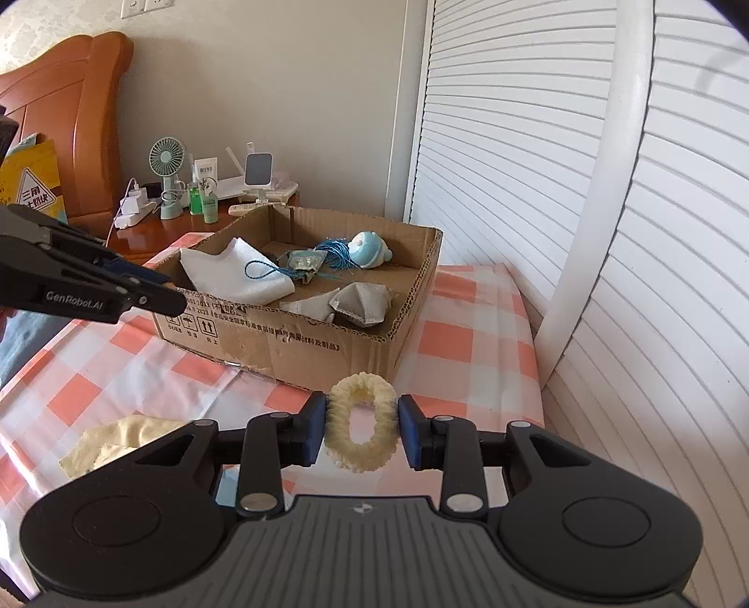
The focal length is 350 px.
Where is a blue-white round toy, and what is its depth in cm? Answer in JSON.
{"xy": [368, 249], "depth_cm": 42.9}
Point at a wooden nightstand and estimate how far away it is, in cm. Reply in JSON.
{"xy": [141, 241], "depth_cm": 66.5}
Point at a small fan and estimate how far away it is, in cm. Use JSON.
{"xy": [167, 153], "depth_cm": 69.3}
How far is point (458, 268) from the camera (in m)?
0.53
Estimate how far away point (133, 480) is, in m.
0.05
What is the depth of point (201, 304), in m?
0.28
